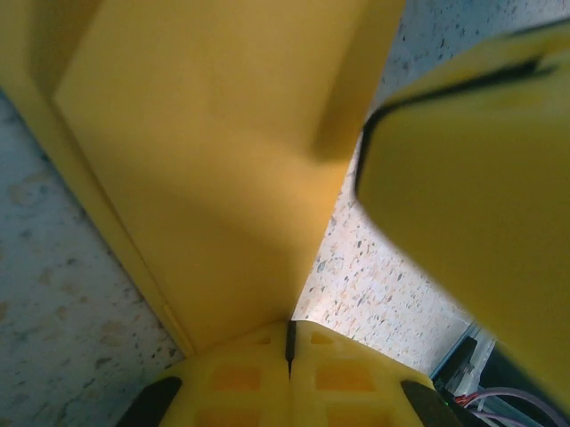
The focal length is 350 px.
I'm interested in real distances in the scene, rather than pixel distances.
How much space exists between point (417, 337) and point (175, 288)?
185 mm

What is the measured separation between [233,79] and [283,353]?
54mm

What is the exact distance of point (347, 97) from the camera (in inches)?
2.85

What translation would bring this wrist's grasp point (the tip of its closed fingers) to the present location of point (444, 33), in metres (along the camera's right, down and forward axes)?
(0.044, -0.085, 0.005)

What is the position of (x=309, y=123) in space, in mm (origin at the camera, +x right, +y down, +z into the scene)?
(5, -17, 67)

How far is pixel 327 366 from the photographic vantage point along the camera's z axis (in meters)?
0.068

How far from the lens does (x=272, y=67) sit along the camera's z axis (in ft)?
0.185

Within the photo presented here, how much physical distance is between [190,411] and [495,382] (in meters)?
0.663

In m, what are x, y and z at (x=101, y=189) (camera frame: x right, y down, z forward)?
(-0.025, -0.003, 0.046)

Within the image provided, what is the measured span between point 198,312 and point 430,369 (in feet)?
0.879

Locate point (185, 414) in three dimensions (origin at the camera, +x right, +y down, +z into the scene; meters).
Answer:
(-0.016, 0.032, 0.054)

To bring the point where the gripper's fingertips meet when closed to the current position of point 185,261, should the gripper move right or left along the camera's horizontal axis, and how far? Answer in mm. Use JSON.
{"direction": "left", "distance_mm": 18}

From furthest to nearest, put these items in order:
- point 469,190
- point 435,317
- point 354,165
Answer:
point 435,317
point 354,165
point 469,190

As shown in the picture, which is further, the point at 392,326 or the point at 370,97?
the point at 392,326

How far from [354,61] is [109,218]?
5.5 cm

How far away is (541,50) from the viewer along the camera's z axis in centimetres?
4.9

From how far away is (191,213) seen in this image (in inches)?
2.24

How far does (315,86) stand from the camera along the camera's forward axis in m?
0.065

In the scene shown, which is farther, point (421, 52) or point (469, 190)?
point (421, 52)

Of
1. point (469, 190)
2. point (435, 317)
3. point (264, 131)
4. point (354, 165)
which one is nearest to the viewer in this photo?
point (469, 190)

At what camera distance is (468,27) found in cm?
10.6

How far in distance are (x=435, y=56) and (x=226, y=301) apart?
89 mm

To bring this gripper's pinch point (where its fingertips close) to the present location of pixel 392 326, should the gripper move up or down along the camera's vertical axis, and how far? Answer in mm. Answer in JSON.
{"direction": "down", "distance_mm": 19}

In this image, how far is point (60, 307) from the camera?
1.95 inches

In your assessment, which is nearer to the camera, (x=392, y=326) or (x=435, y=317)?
(x=392, y=326)

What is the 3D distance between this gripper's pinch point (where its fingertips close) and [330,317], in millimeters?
24

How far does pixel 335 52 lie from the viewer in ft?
0.213
